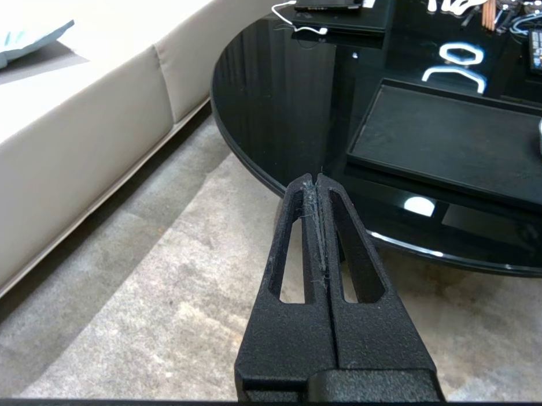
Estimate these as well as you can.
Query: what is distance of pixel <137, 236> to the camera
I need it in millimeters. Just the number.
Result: 1025
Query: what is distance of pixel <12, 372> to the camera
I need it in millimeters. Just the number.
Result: 785
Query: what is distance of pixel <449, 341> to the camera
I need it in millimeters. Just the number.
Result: 792
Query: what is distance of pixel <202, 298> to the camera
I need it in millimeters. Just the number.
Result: 884
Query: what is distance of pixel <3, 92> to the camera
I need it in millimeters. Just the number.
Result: 751
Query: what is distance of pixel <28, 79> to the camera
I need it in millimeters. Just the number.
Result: 785
